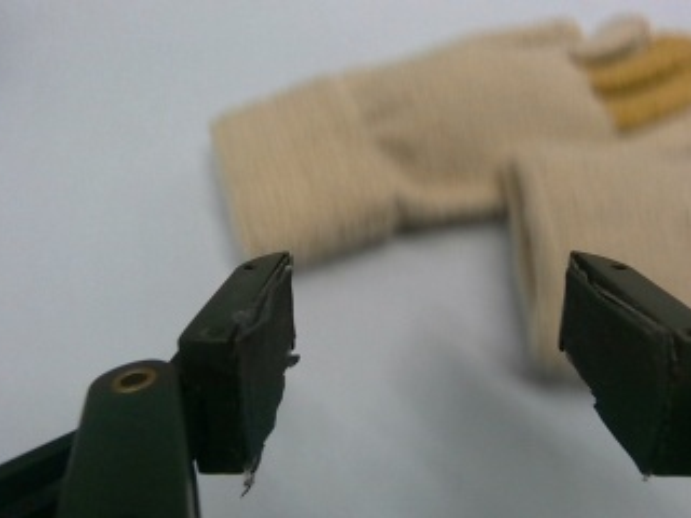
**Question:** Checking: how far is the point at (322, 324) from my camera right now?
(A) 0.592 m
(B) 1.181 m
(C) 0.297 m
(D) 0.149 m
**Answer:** (D)

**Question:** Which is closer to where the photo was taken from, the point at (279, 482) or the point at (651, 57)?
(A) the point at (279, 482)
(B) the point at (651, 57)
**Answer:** (A)

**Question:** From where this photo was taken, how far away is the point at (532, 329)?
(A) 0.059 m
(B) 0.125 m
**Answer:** (B)

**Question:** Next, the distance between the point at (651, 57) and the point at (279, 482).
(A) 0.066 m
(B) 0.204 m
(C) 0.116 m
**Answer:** (B)

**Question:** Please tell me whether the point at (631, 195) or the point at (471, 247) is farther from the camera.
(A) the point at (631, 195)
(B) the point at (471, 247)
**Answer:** (B)

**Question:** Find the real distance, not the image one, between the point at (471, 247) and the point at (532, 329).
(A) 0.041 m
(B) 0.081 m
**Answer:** (A)

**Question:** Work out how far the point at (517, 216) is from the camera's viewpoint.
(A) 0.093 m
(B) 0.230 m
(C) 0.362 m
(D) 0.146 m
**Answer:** (D)

